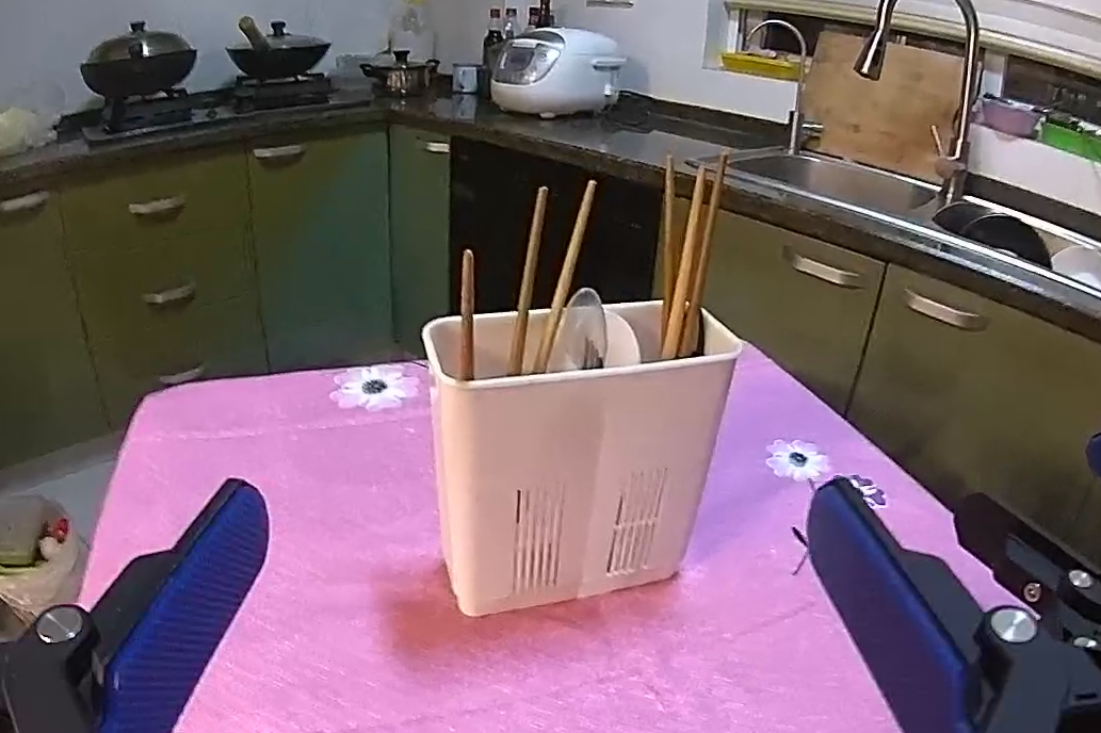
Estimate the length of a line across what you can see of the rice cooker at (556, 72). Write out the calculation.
Actual span ≈ 30.8 cm
Edges: (492, 72), (618, 72)
Apparent span = 618 - 492 = 126 px
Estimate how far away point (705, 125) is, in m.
1.593
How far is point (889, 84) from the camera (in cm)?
122.1
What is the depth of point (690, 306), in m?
0.328
